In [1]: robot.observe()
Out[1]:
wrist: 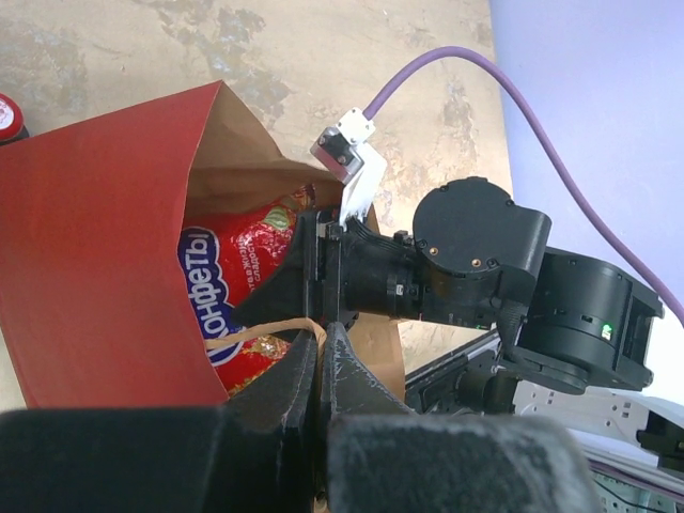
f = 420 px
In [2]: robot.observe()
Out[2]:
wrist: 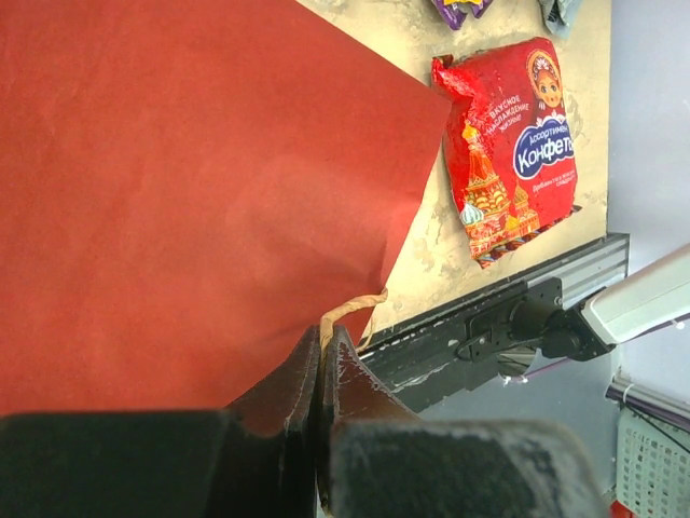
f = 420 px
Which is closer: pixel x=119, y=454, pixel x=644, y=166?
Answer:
pixel x=119, y=454
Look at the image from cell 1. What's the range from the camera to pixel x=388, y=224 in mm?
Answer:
about 634mm
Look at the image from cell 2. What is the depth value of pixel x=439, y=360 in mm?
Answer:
about 561mm
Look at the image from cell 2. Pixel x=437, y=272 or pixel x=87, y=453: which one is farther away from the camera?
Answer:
pixel x=437, y=272
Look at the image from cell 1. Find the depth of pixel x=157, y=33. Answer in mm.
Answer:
about 436mm
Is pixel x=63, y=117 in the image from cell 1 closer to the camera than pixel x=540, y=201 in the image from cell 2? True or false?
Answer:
true
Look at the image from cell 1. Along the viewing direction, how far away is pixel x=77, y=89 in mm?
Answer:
about 394mm
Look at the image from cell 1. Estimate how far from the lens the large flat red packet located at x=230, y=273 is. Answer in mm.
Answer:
about 337mm
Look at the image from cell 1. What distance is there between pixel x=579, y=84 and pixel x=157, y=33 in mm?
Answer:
about 695mm
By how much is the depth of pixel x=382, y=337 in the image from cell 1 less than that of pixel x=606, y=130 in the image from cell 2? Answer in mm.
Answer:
290mm
